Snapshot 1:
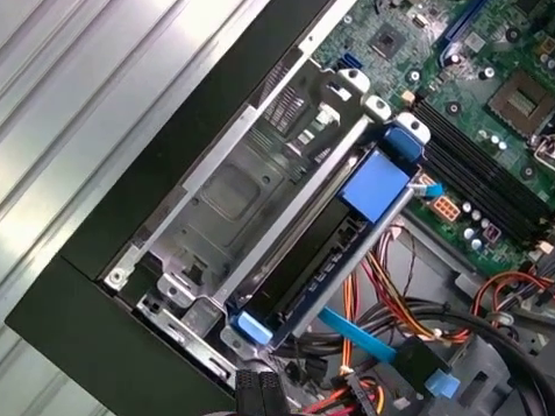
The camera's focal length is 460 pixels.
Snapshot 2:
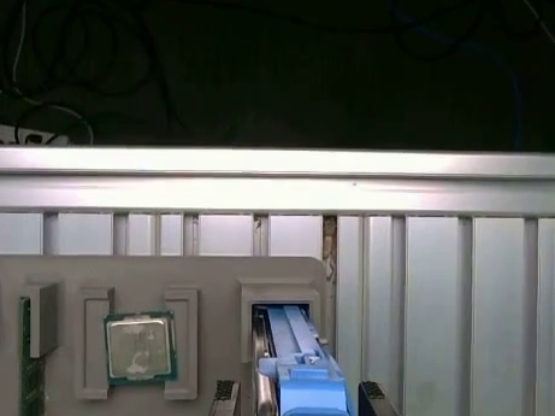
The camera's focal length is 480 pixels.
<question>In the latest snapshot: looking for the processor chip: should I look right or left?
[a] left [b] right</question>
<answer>[a]</answer>
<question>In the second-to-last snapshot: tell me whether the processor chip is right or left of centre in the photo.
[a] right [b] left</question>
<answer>[a]</answer>
